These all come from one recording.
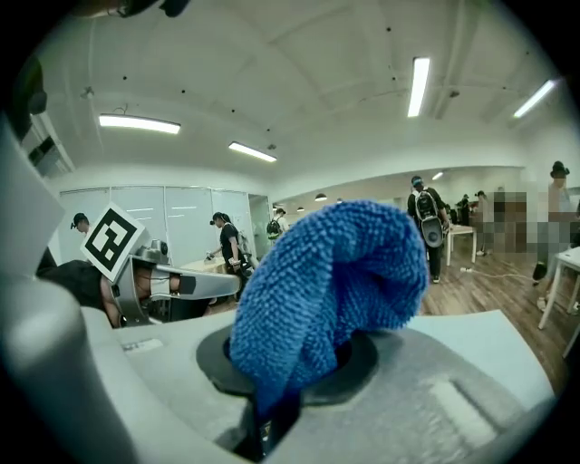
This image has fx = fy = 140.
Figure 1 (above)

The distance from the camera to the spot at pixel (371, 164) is 290 cm.
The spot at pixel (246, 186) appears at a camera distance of 382 cm.
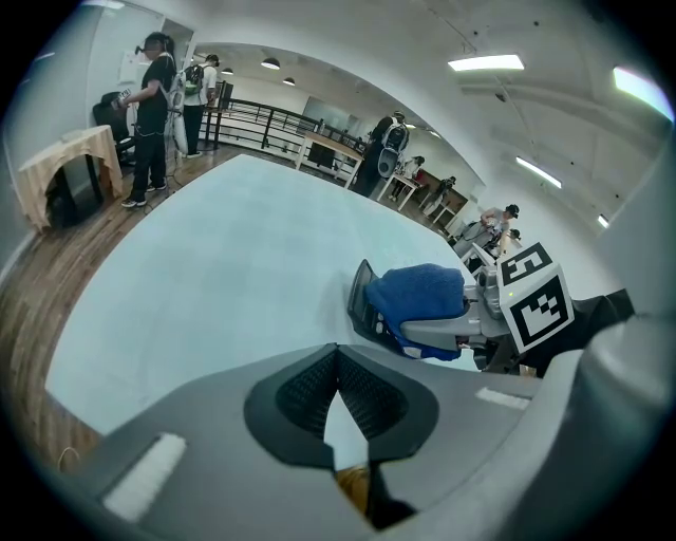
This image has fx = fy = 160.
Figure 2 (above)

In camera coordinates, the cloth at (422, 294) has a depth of 18 cm.
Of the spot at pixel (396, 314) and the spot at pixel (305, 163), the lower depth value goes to the spot at pixel (396, 314).
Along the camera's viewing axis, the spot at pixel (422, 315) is 18 cm out.
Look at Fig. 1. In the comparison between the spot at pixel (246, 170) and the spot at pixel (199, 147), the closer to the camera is the spot at pixel (199, 147).
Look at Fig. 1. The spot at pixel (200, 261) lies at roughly 247 cm from the camera.
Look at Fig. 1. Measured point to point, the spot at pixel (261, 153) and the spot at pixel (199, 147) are 163 cm apart.
